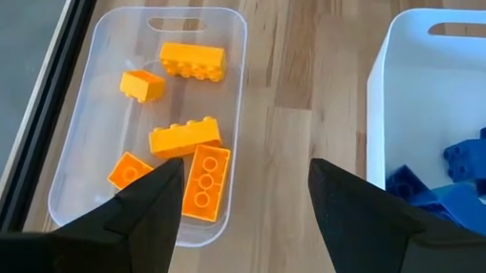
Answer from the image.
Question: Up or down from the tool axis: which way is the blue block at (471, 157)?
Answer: down

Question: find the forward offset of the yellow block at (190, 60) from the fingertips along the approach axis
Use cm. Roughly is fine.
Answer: 22 centimetres

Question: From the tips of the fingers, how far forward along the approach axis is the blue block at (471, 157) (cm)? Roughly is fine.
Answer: 13 centimetres

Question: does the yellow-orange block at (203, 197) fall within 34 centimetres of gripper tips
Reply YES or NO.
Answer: YES

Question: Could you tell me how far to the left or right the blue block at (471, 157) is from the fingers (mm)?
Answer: 189 millimetres right

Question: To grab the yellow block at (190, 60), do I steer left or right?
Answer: left

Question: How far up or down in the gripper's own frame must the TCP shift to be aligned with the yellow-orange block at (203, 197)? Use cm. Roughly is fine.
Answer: 10 centimetres down

